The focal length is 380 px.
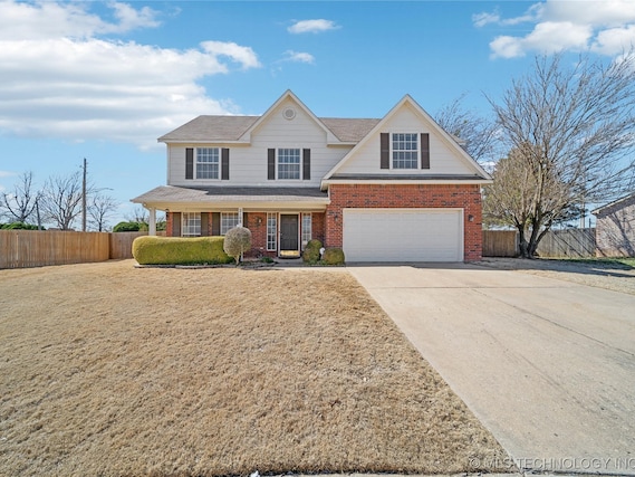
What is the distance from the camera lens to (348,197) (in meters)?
15.2

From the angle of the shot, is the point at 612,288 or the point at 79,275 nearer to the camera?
the point at 612,288

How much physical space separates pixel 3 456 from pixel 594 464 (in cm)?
548

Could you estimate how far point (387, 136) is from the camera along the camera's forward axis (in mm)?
15895

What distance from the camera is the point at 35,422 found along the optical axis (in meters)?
4.19

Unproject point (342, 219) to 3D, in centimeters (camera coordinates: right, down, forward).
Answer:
(97, -76, 1520)

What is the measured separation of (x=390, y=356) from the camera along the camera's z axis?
522cm

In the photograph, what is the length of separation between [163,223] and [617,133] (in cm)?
2927

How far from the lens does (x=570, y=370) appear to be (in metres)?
4.89

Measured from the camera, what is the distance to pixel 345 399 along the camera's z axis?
4.23 m

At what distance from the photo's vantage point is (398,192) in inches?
599

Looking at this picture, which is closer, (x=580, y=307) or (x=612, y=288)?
(x=580, y=307)

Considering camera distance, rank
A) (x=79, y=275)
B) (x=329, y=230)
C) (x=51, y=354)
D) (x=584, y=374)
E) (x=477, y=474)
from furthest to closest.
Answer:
(x=329, y=230) > (x=79, y=275) > (x=51, y=354) > (x=584, y=374) > (x=477, y=474)

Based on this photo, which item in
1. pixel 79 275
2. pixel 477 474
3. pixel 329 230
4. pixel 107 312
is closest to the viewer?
pixel 477 474

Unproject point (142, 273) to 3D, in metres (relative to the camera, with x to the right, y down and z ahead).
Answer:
(-5.43, 1.07, 11.81)

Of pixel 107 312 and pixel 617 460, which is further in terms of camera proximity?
pixel 107 312

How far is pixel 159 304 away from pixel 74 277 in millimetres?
5228

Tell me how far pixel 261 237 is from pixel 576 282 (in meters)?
11.8

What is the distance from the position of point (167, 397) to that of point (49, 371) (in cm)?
211

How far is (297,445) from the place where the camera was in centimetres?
359

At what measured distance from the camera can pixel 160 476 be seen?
3361 millimetres

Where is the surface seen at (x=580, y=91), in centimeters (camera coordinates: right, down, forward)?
(1276, -714, 1854)

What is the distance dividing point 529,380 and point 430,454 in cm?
200
